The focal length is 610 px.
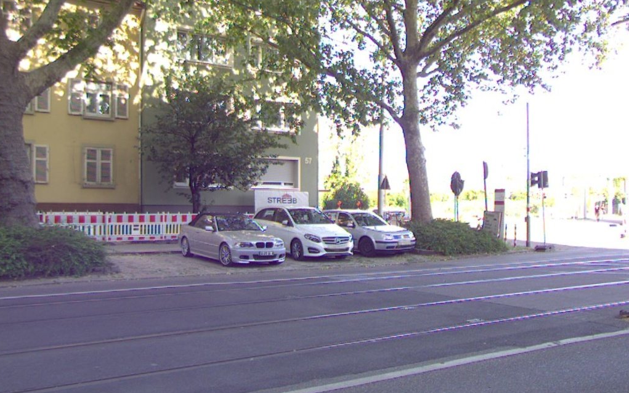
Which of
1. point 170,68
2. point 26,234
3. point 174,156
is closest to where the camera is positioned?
point 26,234

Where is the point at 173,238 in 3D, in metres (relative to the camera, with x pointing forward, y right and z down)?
(22.02, -5.19, 1.50)

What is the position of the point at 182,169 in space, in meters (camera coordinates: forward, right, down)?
(24.67, -5.44, -1.06)

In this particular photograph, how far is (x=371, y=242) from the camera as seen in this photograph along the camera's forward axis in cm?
1919

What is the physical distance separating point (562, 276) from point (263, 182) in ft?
68.8

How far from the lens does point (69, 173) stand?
26068 millimetres

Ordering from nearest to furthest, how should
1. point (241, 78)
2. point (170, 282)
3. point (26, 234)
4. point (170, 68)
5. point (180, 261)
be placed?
point (170, 282), point (26, 234), point (180, 261), point (170, 68), point (241, 78)

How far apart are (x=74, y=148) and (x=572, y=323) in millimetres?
23390

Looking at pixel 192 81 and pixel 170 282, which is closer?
pixel 170 282

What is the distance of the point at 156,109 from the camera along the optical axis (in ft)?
91.5

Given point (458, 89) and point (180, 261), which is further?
point (458, 89)

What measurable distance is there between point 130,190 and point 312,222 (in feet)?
41.6

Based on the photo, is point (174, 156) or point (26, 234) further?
point (174, 156)

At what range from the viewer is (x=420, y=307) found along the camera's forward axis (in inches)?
333

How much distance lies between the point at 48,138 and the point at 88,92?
279cm

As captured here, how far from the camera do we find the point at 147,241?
20.4 m

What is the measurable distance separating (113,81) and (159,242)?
10.1m

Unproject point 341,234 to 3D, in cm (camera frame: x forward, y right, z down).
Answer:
(1801, 78, 108)

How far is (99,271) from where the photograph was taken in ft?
43.9

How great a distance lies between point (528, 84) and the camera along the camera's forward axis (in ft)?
89.4

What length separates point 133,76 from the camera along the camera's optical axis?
27.8 meters

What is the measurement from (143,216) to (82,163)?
6673 mm

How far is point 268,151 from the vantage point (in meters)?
31.5
